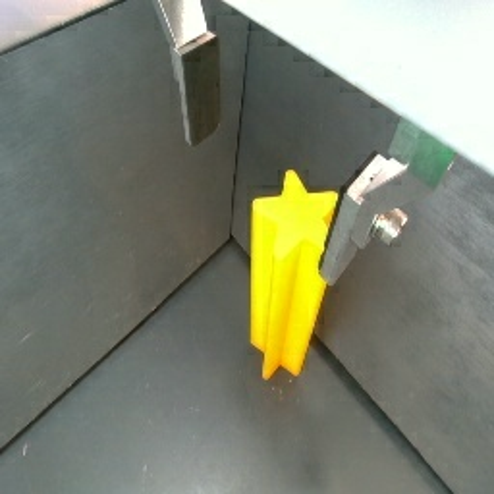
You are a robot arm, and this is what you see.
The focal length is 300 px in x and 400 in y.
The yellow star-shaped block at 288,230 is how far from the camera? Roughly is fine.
18 centimetres.
